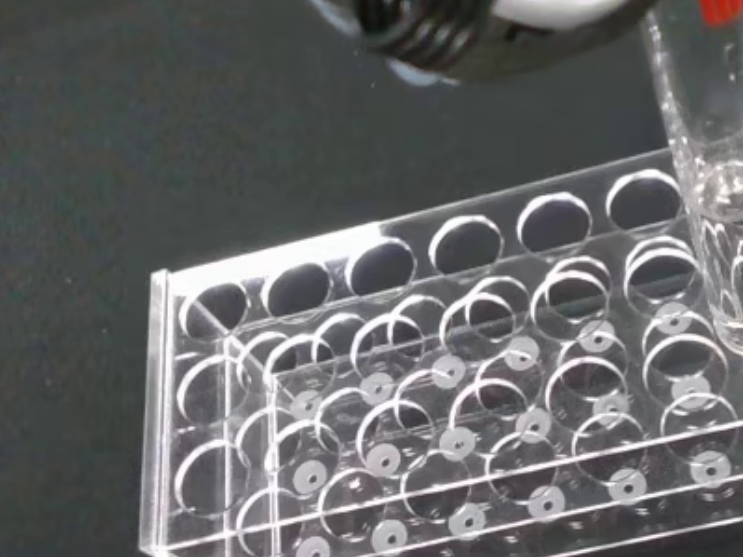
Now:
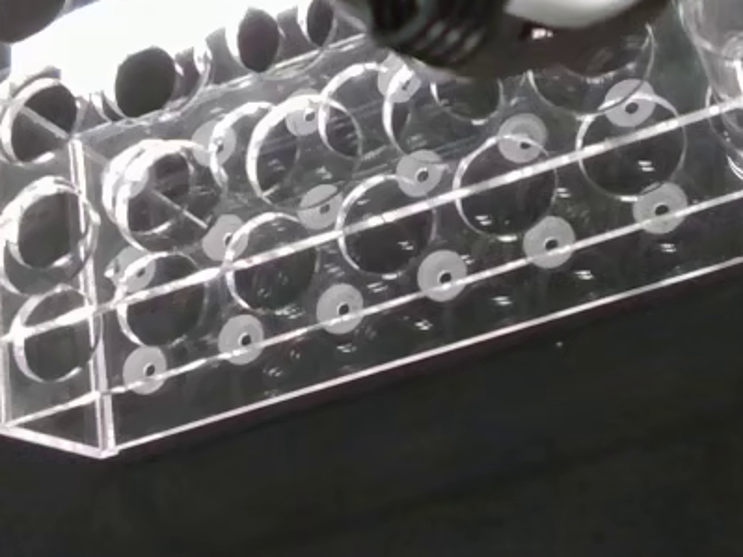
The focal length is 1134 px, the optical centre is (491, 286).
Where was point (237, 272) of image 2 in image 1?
[390, 487]
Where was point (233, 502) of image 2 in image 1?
out of view
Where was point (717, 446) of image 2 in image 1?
out of view
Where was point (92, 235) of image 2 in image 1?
[281, 448]
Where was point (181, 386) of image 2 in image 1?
out of view
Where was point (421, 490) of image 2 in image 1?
out of view
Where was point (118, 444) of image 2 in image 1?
out of view
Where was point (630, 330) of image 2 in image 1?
out of view
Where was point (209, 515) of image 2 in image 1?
out of view
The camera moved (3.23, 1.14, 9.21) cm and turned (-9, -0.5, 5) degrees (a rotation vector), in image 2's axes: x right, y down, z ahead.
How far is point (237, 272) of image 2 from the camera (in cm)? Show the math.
Same point in image 1: (390, 487)
Lens distortion: small
Without the rotation = (390, 487) rotated by (9, 0.5, -5) degrees = (411, 314)
Parallax in x = 411 − 237 = 174 px
Pixels from centre = 411 − 491 = -80 px
Depth = (focal length × move right − pixels from centre × move ahead) ÷ parallax = (1134 × 3.23 − (-80) × 9.21) ÷ 174 = (3662.82 − (-736.8)) ÷ 174 = 4399.62 ÷ 174 = 25.3 cm
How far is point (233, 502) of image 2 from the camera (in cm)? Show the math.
Same point in image 1: out of view, so can't triangulate
Estimated depth ≈ 24.5 cm
